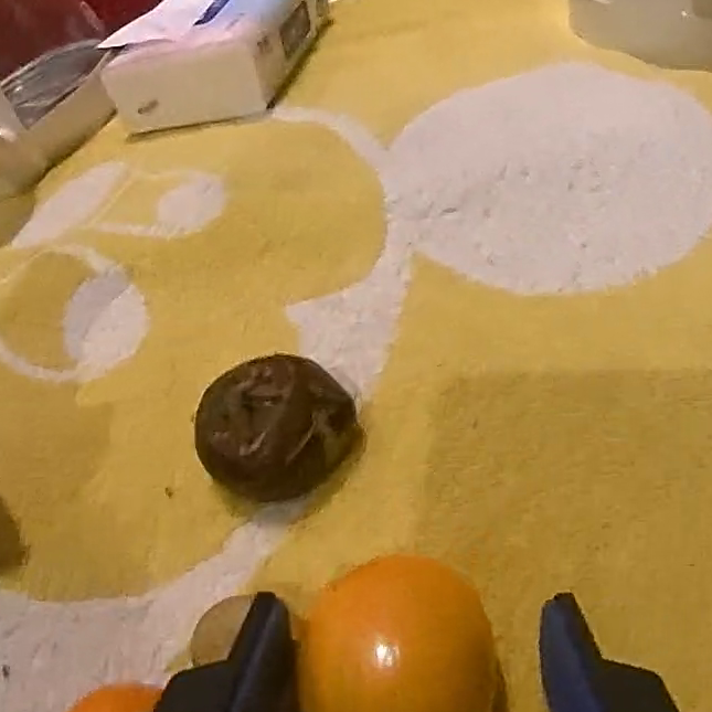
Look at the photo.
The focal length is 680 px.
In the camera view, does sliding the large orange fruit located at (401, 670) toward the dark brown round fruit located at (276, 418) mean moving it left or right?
Left

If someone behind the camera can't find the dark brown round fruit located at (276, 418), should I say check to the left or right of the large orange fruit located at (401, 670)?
Left

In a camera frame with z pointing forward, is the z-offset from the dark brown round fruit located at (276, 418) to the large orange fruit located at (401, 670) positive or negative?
Negative

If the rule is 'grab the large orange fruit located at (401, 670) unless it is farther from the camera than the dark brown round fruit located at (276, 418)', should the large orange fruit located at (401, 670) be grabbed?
Yes

